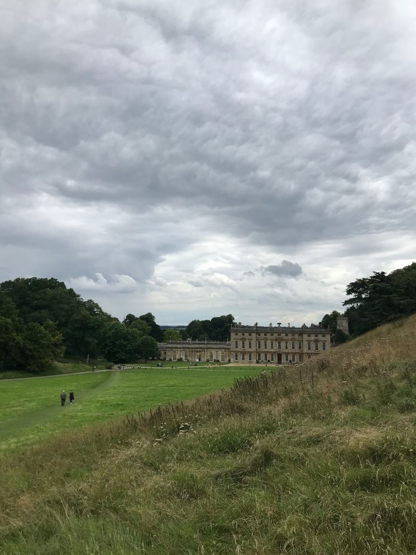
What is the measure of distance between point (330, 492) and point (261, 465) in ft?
5.75

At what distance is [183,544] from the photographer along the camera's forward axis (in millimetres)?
4902

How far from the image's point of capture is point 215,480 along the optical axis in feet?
21.3

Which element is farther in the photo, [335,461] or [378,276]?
[378,276]

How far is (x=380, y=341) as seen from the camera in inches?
680

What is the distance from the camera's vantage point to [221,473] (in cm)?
664

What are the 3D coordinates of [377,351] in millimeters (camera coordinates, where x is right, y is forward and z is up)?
(5766, 13630, -2531)

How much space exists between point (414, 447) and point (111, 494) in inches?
187

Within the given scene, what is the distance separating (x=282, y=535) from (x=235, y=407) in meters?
7.05

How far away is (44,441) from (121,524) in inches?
350

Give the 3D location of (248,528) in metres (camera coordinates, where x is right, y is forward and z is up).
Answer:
(0.49, 4.88, -3.05)

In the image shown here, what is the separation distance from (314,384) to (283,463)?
570cm

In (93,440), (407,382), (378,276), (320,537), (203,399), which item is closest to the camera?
(320,537)

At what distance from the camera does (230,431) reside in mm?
8659

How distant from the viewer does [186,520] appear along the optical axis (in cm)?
526

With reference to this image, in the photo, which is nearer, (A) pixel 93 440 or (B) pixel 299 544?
(B) pixel 299 544

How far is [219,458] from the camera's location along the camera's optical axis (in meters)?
7.54

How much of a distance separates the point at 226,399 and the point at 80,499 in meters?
6.57

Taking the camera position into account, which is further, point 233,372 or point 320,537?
point 233,372

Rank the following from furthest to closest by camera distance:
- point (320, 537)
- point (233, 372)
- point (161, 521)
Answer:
1. point (233, 372)
2. point (161, 521)
3. point (320, 537)

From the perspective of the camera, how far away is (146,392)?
1232 inches

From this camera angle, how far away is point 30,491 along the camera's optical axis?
764 centimetres

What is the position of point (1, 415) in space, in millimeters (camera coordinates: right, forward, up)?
(-11338, 22171, -7605)
